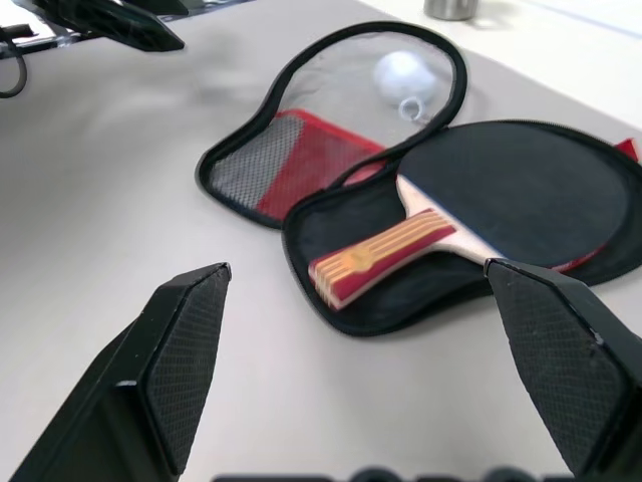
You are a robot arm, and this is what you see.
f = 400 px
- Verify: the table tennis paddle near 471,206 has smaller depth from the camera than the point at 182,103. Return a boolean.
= true
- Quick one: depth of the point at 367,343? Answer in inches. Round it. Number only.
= 8
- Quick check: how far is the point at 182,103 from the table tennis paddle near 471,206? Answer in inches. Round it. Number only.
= 11
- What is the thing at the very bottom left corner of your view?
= A black gripper finger
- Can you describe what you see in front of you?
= An open black and red case lies on a pale table with a table tennis paddle in one half and a white ball under the mesh of the other, seen between two dark gripper fingers.
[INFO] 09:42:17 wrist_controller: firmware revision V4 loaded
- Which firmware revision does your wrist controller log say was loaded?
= V4
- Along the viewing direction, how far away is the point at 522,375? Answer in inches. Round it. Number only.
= 3
